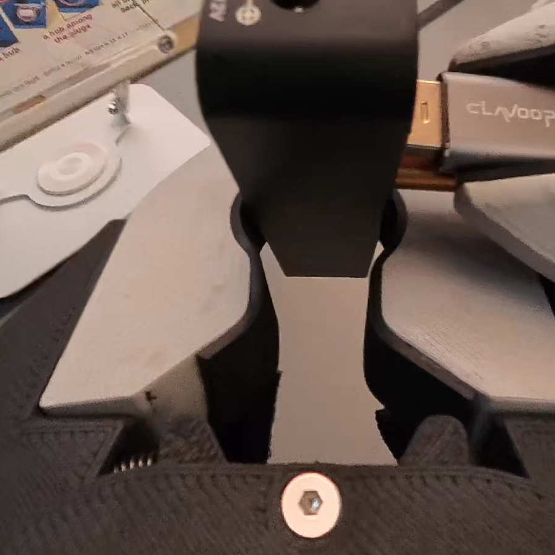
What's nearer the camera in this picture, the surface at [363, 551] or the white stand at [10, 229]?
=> The surface at [363, 551].
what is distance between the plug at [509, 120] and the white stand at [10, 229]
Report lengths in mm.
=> 466 mm.
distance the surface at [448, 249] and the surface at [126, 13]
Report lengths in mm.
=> 322 mm.
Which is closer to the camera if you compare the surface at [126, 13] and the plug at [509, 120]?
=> The plug at [509, 120].
